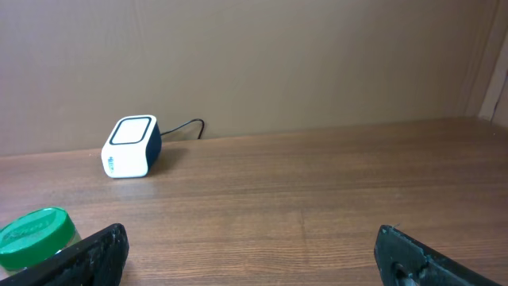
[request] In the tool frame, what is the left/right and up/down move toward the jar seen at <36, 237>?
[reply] It's 21.2 centimeters left and 11.7 centimeters down in the gripper's frame.
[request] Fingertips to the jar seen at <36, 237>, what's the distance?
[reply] Distance is 26.8 centimeters.
